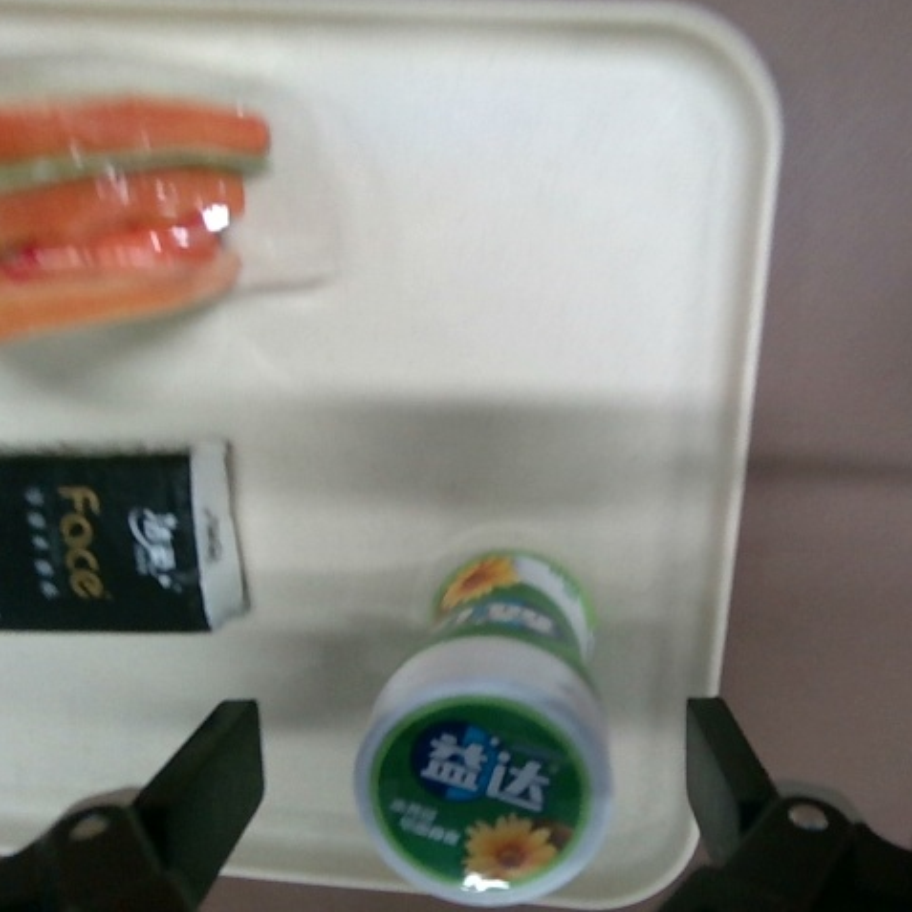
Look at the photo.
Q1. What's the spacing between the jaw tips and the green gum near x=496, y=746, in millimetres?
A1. 9 mm, roughly.

